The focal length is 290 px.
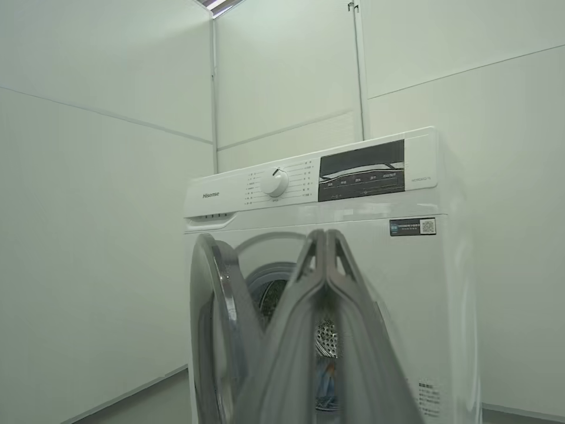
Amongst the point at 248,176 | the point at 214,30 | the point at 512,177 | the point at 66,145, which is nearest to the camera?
the point at 248,176

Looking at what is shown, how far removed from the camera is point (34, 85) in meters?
1.164

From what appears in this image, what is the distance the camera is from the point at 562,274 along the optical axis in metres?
0.764

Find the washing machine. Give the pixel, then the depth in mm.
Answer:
(398, 271), 398 mm

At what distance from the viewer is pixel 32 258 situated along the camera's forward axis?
112.0 centimetres

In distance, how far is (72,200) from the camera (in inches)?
48.33

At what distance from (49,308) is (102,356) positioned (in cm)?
28.9

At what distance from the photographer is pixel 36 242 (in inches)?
44.64

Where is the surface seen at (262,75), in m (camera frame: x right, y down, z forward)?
(-0.101, -0.693, 1.563)

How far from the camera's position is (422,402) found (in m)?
0.371

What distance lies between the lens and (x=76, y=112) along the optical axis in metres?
1.269

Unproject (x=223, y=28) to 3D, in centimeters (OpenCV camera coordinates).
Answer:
(-32.7, -103.4, 176.8)

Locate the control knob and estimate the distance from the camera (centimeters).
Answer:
(275, 181), 56.1 centimeters

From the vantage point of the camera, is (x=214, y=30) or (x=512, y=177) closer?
(x=512, y=177)

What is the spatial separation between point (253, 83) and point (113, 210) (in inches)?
36.03

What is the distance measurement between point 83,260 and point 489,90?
161.7 cm

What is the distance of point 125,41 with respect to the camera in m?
1.434

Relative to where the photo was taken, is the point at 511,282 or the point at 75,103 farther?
the point at 75,103

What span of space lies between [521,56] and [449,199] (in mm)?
835
